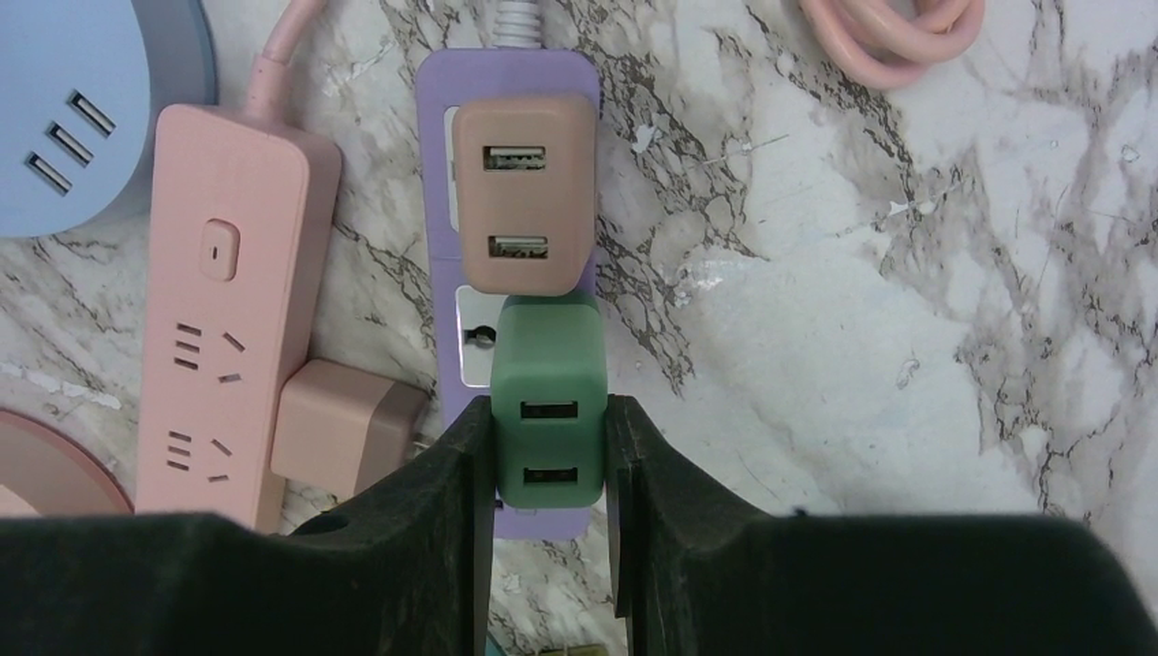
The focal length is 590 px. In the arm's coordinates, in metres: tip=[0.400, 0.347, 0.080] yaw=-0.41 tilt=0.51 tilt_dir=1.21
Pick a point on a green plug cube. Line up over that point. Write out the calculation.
Green plug cube: at (546, 390)
Going straight down, the gripper lands at: (556, 405)
Gap right in the image ≈ -0.001 m
Gap up in the image ≈ 0.014 m
Image right, in the arm's axes = (cos(yaw), sin(yaw)) = (cos(-0.41), sin(-0.41)) = (0.917, -0.399)
Image up, in the arm's axes = (-sin(yaw), cos(yaw)) = (0.399, 0.917)
Move = gap right × image right + gap up × image up = -0.001 × (0.917, -0.399) + 0.014 × (0.399, 0.917) = (0.005, 0.013) m
New position = tip + move = (0.400, 0.347) + (0.005, 0.013) = (0.405, 0.360) m
Distance to move = √(0.005² + 0.013²) = 0.014 m
Already lined up (within 0.02 m)? 0.014 < 0.02, so yes
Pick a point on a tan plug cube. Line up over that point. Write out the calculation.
Tan plug cube: at (523, 198)
Going straight down, the gripper lands at: (556, 405)
Gap right in the image ≈ -0.005 m
Gap up in the image ≈ 0.054 m
Image right, in the arm's axes = (cos(yaw), sin(yaw)) = (cos(-0.41), sin(-0.41)) = (0.917, -0.399)
Image up, in the arm's axes = (-sin(yaw), cos(yaw)) = (0.399, 0.917)
Move = gap right × image right + gap up × image up = -0.005 × (0.917, -0.399) + 0.054 × (0.399, 0.917) = (0.017, 0.052) m
New position = tip + move = (0.400, 0.347) + (0.017, 0.052) = (0.417, 0.399) m
Distance to move = √(0.017² + 0.052²) = 0.055 m
Already lined up (within 0.02 m)? 0.055 ≥ 0.02, so no
